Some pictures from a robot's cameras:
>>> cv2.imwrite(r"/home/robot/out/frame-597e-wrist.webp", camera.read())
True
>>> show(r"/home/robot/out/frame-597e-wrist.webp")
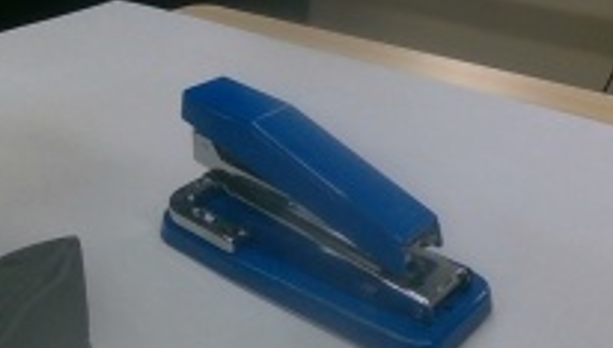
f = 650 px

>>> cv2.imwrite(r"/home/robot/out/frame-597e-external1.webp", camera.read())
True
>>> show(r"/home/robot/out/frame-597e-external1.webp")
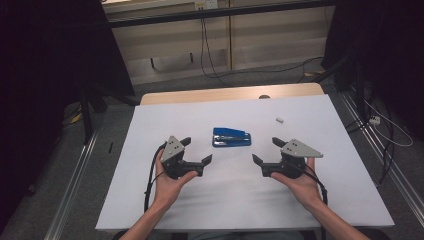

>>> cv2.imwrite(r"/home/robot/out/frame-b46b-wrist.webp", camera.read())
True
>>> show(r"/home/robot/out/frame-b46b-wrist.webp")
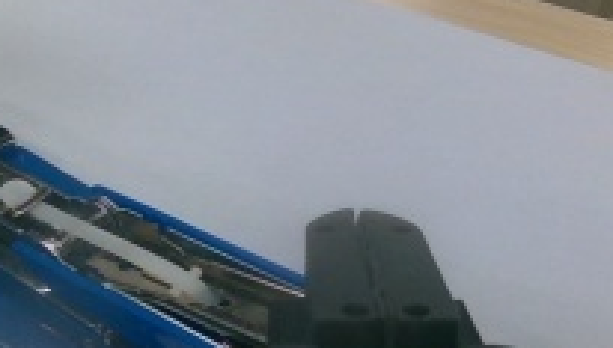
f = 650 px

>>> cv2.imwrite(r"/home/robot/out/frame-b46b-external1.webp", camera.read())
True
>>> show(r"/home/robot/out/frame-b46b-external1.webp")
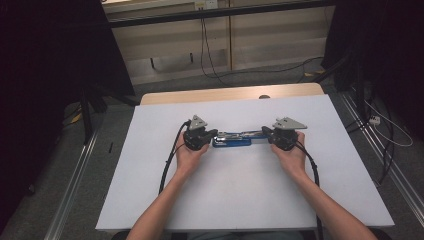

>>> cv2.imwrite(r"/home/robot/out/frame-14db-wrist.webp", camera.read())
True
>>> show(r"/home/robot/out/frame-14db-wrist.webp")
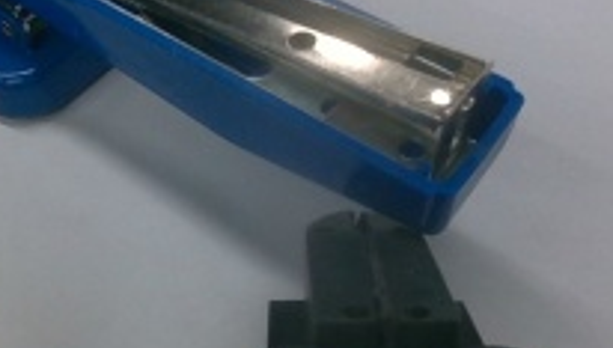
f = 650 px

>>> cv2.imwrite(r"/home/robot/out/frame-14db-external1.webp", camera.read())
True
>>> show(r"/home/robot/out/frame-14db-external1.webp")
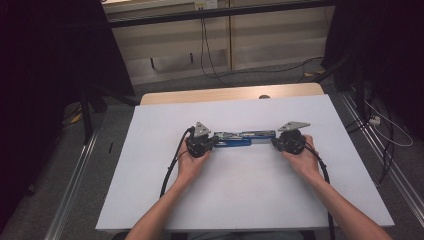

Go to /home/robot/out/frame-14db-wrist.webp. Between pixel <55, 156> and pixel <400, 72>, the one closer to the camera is pixel <400, 72>.
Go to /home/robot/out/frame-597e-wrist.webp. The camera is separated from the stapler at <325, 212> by 0.221 m.
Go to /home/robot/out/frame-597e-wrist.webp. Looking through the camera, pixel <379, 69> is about 0.440 m away.
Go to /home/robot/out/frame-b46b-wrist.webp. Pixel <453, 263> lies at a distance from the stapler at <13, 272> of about 0.112 m.
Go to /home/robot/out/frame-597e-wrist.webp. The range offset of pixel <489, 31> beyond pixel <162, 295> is 1.236 m.
